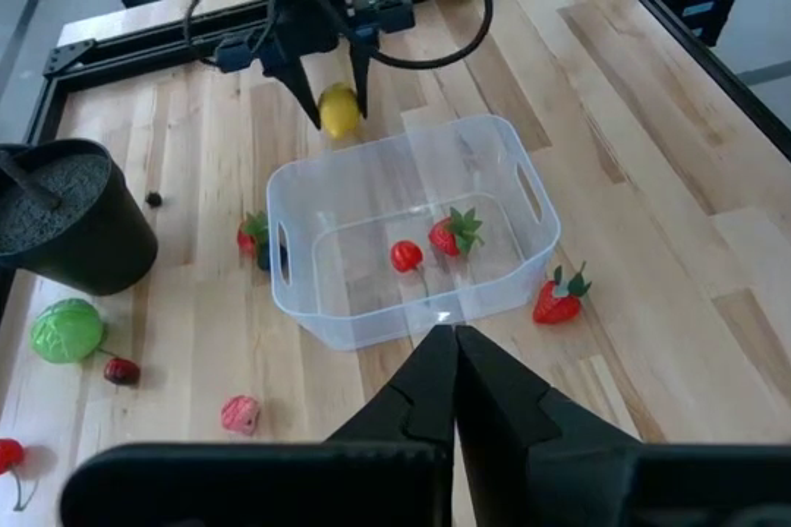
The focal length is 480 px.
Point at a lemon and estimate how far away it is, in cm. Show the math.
Pixel: (337, 104)
Opposite edges: (332, 85), (344, 135)
Size in the image = √((344 − 332)² + (135 − 85)²) = 51 px
Real size ≈ 4.8 cm
Distance = focal length × real size ÷ size in the image = 480 × 4.8 ÷ 51 = 45.2 cm
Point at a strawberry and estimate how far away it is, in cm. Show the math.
Pixel: (558, 297)
Opposite edges: (544, 285), (579, 299)
Size in the image = √((579 − 544)² + (299 − 285)²) = 38 px
Real size ≈ 2.7 cm
Distance = focal length × real size ÷ size in the image = 480 × 2.7 ÷ 38 = 34.1 cm
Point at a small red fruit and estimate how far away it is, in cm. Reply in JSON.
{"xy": [406, 251], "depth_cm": 39.0}
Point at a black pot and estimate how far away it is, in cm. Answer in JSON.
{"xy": [97, 258], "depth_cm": 38.5}
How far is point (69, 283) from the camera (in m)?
0.40
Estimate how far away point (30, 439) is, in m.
0.36
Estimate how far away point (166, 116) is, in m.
0.55
